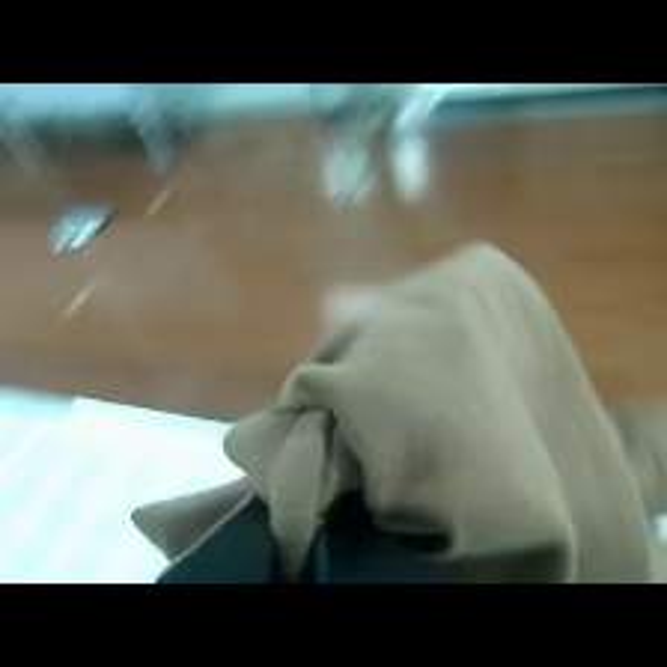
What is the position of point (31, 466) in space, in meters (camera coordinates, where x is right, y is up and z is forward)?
(-0.338, -0.124, 0.894)

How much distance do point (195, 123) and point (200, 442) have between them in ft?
8.096

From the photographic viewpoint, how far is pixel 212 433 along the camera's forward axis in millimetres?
859

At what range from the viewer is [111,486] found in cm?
83.8

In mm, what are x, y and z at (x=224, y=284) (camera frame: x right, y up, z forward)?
(-211, 284, 2226)

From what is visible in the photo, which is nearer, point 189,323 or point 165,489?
point 165,489

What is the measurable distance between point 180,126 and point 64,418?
236.4cm

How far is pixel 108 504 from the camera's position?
0.821 meters

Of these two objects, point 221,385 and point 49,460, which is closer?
point 49,460

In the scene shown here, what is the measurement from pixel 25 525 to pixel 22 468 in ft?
0.306

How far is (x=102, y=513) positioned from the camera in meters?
0.813

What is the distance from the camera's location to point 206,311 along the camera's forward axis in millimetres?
2150

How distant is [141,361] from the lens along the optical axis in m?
2.053

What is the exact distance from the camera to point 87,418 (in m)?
0.931

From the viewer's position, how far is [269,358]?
1.935 meters

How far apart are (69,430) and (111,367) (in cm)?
116.8

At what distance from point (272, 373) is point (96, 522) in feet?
3.653

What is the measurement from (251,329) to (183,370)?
0.787ft

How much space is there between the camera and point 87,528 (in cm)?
80.3

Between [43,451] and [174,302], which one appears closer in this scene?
[43,451]

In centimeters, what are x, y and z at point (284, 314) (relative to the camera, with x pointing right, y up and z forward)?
(-1.5, 17.3, 205.5)
